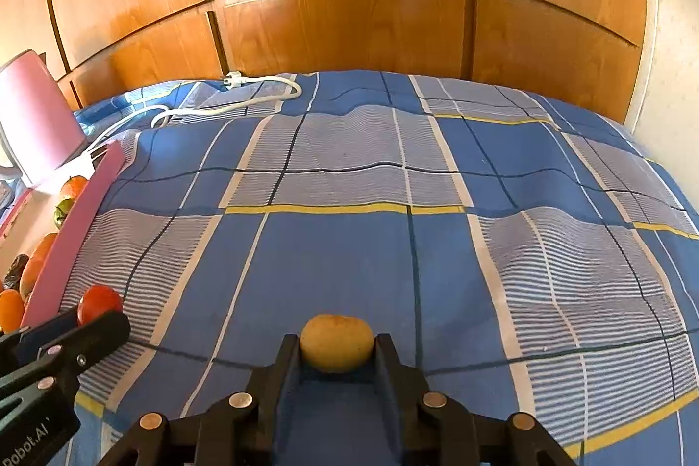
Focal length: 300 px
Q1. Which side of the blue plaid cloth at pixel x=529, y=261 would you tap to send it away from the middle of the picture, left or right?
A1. left

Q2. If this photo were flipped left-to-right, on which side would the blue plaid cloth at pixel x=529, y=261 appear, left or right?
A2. left

